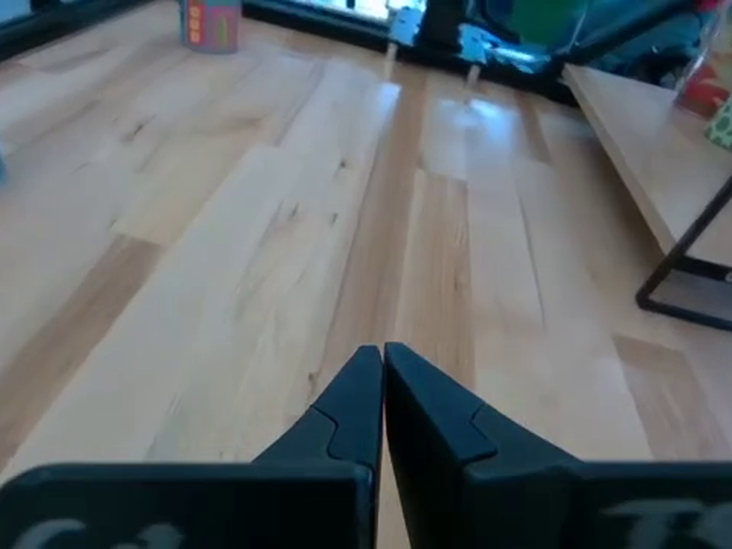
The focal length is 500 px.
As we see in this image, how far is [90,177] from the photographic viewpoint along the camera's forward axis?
0.31 metres

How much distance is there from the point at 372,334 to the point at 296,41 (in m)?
0.48

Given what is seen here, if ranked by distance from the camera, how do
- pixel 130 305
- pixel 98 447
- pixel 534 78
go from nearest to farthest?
pixel 98 447 → pixel 130 305 → pixel 534 78

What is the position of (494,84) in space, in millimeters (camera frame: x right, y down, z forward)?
(165, -245, 650)

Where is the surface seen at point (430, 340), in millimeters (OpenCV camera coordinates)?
(34, 36, 269)

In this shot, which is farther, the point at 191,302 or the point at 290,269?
the point at 290,269

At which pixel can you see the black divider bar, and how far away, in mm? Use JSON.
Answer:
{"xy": [708, 269], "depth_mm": 316}

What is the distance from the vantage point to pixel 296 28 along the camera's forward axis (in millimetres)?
642

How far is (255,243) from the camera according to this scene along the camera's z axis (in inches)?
11.65

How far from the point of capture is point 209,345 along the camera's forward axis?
230mm

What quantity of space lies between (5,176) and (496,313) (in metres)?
0.31

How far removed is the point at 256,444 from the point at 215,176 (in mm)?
208

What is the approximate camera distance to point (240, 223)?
12.08 inches

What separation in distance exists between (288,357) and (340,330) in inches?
1.35

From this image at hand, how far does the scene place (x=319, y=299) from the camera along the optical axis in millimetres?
272

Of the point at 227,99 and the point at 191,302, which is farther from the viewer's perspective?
the point at 227,99

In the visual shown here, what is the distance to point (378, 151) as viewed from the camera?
16.77 inches

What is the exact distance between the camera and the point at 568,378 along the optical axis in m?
0.27
